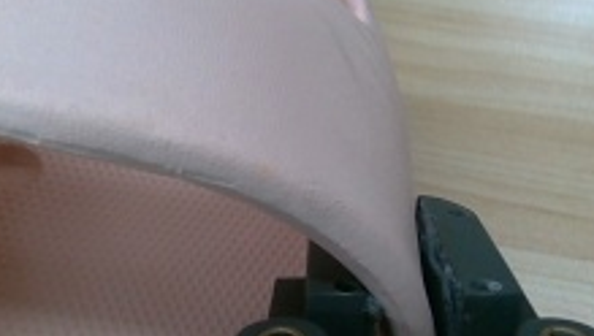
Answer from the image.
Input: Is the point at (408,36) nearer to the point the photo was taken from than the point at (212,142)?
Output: No
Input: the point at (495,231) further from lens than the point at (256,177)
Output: Yes
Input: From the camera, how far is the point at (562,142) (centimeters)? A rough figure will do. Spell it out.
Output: Eighteen centimetres
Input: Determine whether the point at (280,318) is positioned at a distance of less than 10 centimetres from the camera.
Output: Yes
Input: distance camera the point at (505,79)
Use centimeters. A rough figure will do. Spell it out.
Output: Twenty centimetres
